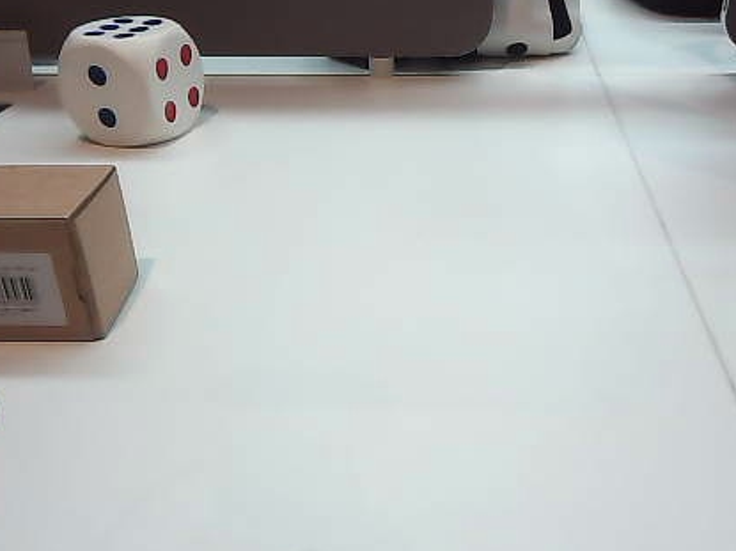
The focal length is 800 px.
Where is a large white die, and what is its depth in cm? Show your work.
Location: (132, 69)
Opposite edges: (59, 80), (203, 80)
Apparent size = 203 - 59 = 144 px
True size ~ 10.6 cm
Depth = focal length * true size / apparent size = 800 * 10.6 / 144 = 58.9 cm
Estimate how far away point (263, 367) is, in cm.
37.5
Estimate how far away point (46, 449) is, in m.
0.332
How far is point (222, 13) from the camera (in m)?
0.731
